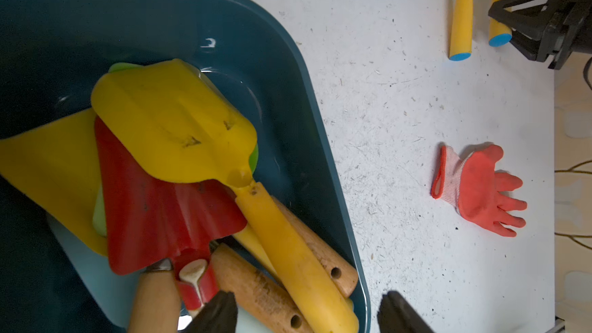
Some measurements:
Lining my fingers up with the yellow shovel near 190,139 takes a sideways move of 2.5 inches to the left.
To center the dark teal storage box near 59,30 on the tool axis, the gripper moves 4.6 inches to the left and 3.8 inches up.
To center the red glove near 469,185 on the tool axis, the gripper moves 9.1 inches to the right and 2.9 inches down.
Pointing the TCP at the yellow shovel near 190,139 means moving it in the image up.
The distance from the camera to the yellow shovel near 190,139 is 4.9 inches.
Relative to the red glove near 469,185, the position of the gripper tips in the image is lower.
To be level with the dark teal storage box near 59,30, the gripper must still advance 2.4 inches.
